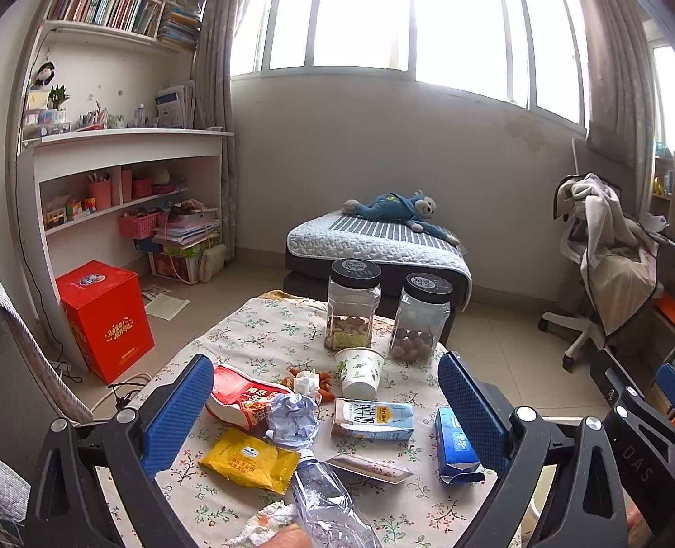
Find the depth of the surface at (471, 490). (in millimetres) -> Its depth is about 263 millimetres.
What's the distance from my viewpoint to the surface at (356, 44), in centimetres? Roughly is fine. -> 106 centimetres from the camera.
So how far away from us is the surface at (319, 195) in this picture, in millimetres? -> About 1362 millimetres.
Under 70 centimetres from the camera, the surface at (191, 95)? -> Nope
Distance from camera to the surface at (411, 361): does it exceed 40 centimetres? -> Yep
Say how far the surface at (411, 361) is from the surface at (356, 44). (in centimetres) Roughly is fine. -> The distance is about 144 centimetres.
